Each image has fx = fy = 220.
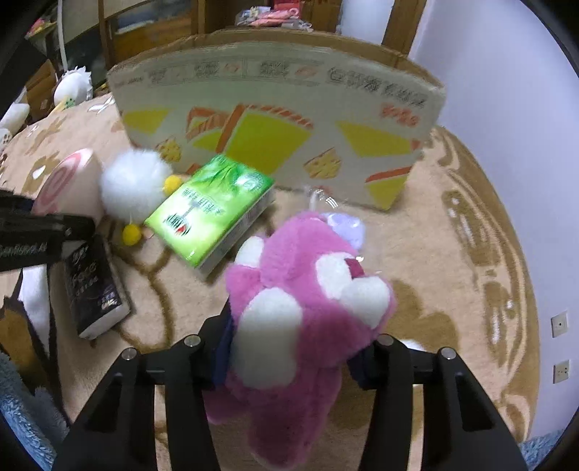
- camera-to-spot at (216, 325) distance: 8.7 cm.
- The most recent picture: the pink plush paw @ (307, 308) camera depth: 7.9 cm.
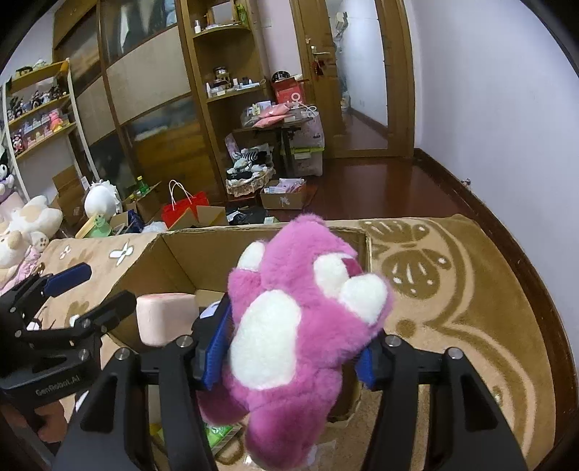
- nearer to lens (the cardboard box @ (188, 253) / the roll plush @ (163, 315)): The roll plush.
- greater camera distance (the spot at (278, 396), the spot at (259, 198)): The spot at (259, 198).
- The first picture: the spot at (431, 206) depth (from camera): 18.6 cm.
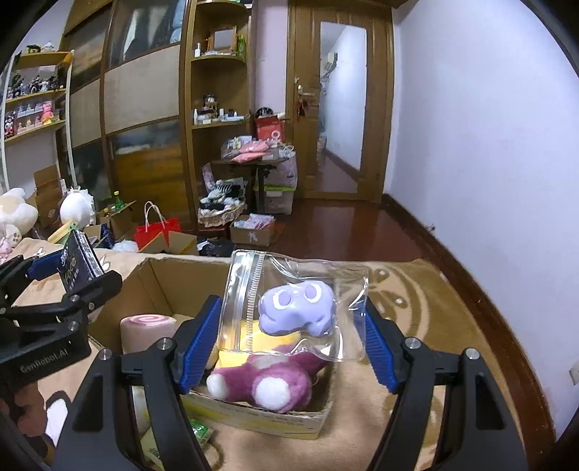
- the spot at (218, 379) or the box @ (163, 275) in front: The spot at (218, 379).
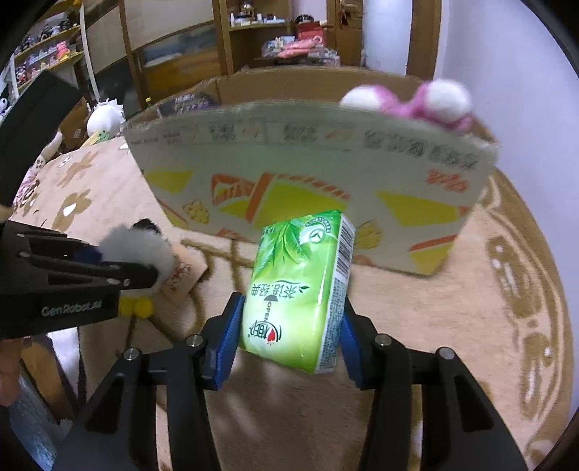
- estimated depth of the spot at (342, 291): 9.6 cm.
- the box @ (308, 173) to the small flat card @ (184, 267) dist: 12.6 cm.
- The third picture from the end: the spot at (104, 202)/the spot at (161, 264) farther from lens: The spot at (104, 202).
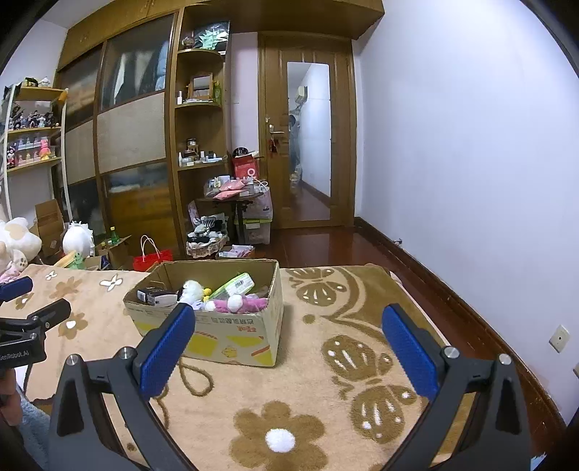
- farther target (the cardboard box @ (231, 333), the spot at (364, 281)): The spot at (364, 281).
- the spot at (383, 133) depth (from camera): 153.3 cm.
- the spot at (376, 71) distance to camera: 137.7 cm.
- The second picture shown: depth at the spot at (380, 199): 127.2 cm.
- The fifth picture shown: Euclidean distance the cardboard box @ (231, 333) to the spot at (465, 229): 114.4 cm.
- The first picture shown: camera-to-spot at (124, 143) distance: 20.4 cm.
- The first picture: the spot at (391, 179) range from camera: 14.3 cm.
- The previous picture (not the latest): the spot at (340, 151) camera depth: 9.5 cm.
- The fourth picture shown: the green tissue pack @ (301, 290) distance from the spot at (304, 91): 20.2 cm.
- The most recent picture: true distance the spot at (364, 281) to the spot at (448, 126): 102.9 cm.
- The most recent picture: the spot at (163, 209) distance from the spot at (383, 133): 179.7 cm.
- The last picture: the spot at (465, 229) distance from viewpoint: 86.3 cm.
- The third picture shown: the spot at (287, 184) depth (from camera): 148.7 cm.
